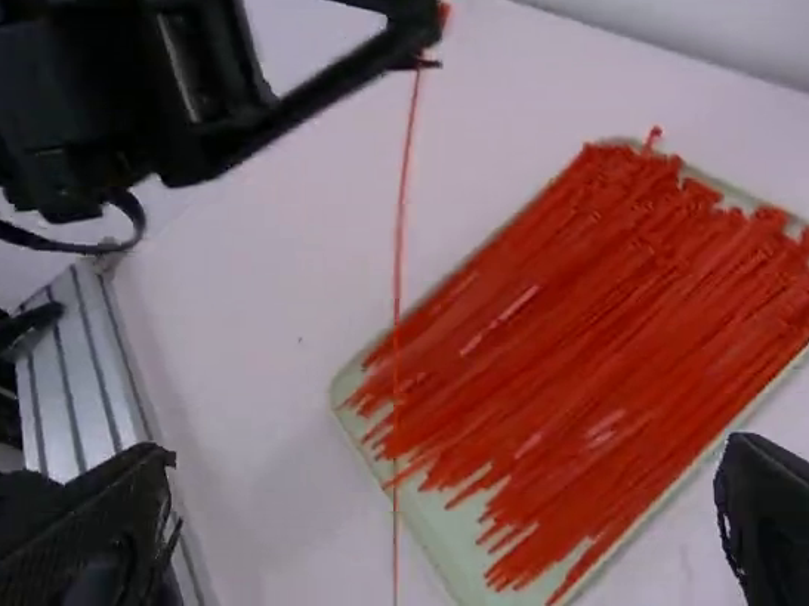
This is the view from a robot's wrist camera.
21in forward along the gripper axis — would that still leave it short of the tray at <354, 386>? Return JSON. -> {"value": false}
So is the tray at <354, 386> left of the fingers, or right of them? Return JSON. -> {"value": "left"}
